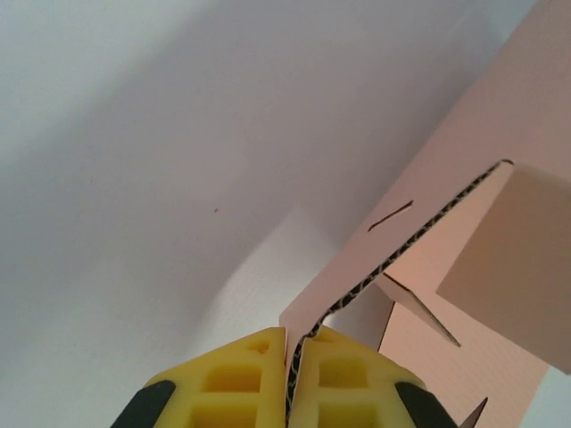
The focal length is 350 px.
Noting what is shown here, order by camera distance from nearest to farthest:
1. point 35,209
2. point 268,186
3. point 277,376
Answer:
1. point 277,376
2. point 35,209
3. point 268,186

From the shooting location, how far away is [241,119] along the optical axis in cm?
18.6

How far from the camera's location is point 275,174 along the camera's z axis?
190mm

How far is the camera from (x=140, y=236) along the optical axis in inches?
6.54

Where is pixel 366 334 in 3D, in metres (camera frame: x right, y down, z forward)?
(0.048, 0.069, 0.198)

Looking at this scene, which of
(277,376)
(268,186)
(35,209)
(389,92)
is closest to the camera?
(277,376)

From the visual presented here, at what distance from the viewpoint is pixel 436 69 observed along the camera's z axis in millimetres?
231

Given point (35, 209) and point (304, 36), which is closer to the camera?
point (35, 209)

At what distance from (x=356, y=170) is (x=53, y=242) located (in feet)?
0.522

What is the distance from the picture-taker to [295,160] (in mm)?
194

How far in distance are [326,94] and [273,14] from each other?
5.4cm

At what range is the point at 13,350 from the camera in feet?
0.482

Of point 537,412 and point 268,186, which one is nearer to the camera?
point 268,186

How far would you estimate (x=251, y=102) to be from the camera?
18.9 cm

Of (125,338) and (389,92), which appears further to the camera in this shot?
(389,92)

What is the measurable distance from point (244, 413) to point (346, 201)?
0.503ft

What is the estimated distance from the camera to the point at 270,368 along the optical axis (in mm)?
71

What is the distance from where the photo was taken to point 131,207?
16.6 centimetres

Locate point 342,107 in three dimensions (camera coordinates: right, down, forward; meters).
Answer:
(0.035, -0.063, 0.206)

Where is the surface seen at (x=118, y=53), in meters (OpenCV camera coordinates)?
(-0.080, -0.079, 0.170)

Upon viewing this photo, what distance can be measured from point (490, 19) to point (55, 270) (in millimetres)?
317

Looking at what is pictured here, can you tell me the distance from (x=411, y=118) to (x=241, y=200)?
123 mm
